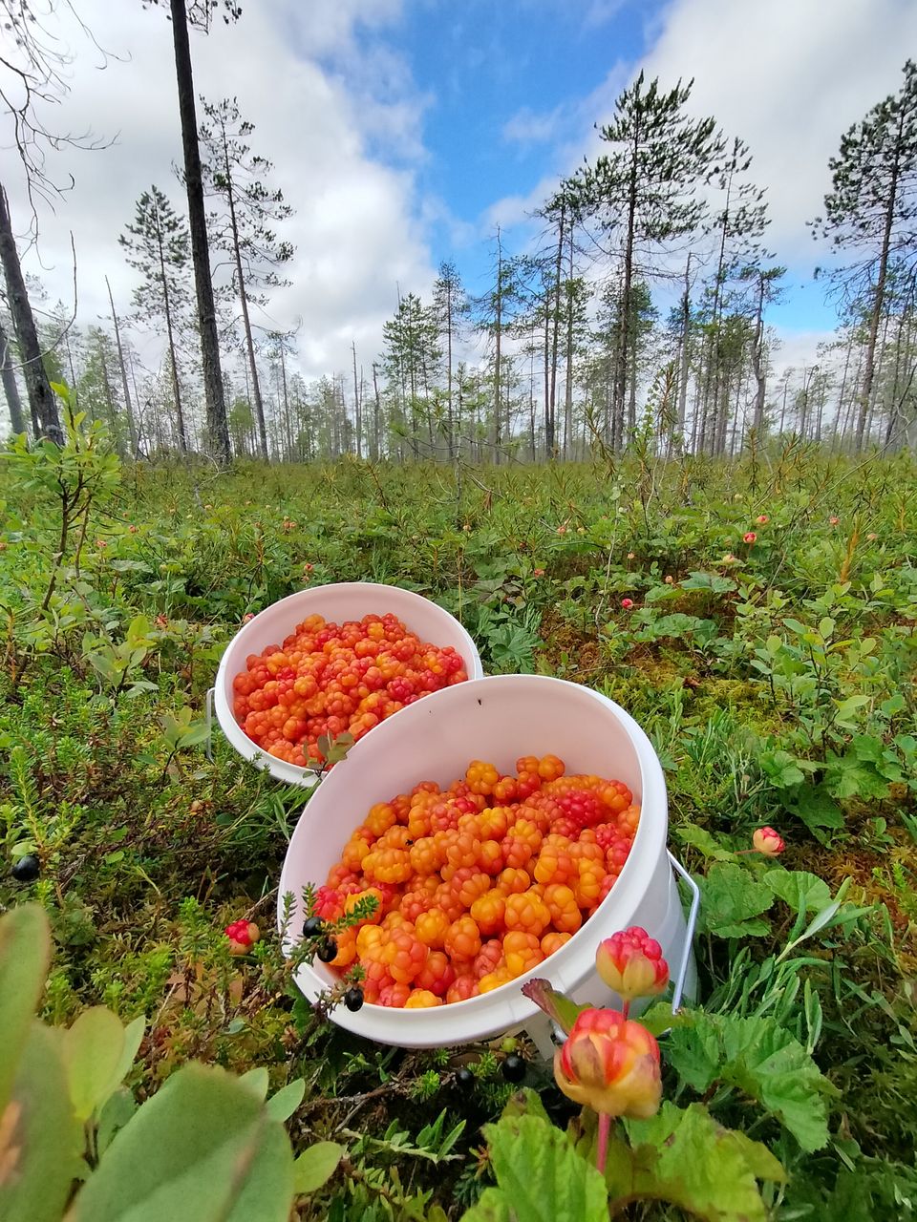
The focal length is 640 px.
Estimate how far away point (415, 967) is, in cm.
31.0
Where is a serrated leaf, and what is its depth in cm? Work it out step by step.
Pixel: (755, 1068)
Edge pixels: (681, 1026), (825, 1111)
Apparent size = √((825 − 681)² + (1111 − 1026)²) = 167 px
Real size ≈ 6.4 cm
Distance = focal length × real size ÷ apparent size = 640 × 6.4 ÷ 167 = 24.5 cm
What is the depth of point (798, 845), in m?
0.41
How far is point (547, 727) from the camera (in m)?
0.43
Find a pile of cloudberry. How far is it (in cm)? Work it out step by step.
Pixel: (476, 880)
Edge pixels: (322, 958), (629, 797)
Apparent size = √((629 − 322)² + (958 − 797)²) = 347 px
Real size ≈ 19.1 cm
Distance = focal length × real size ÷ apparent size = 640 × 19.1 ÷ 347 = 35.2 cm
